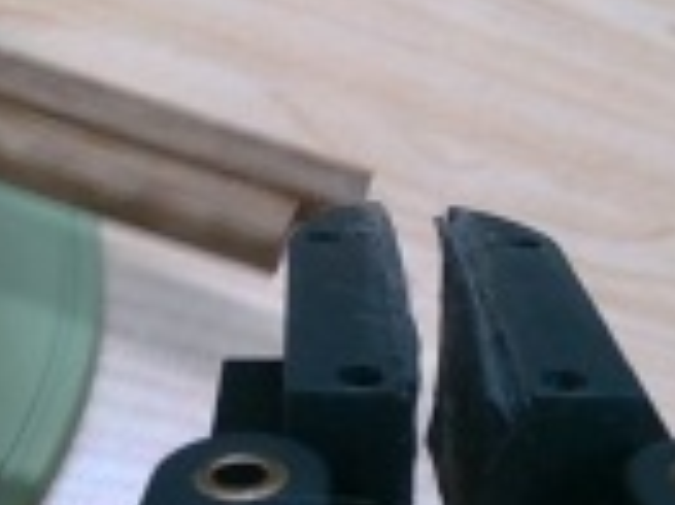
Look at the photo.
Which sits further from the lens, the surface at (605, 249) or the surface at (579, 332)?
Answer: the surface at (605, 249)
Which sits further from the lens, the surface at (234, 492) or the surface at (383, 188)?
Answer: the surface at (383, 188)
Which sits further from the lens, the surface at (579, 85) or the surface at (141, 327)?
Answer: the surface at (579, 85)
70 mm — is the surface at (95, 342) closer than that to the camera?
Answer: no
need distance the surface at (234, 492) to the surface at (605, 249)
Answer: 139 mm
